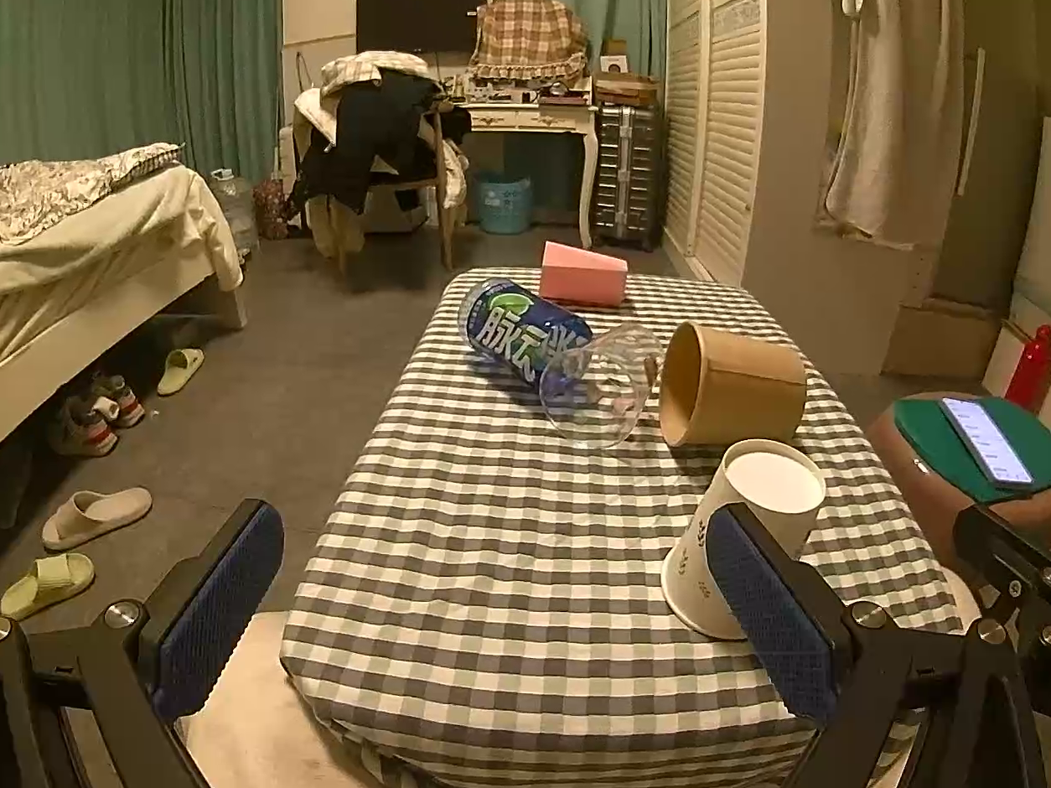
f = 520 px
> Would pulling the brown cup to the left bring it closer to the centre of the photo?
yes
> Sweeping a vertical line from the image's left edge toward its right, would it reach the brown cup before the blue bottle at (x=518, y=334)?
no
